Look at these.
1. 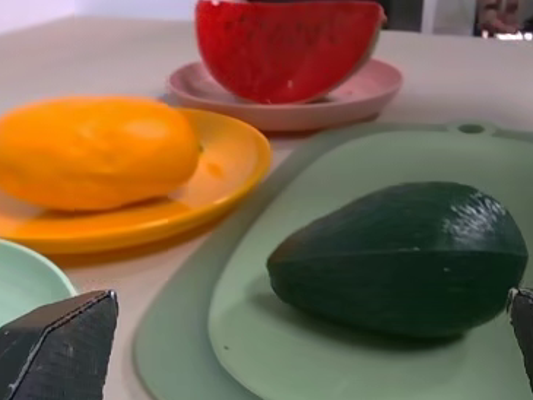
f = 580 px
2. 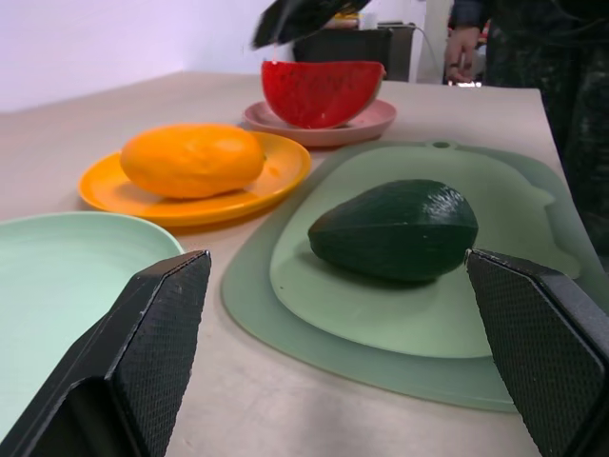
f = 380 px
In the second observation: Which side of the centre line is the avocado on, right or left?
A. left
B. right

B.

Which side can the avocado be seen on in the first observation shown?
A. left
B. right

B.

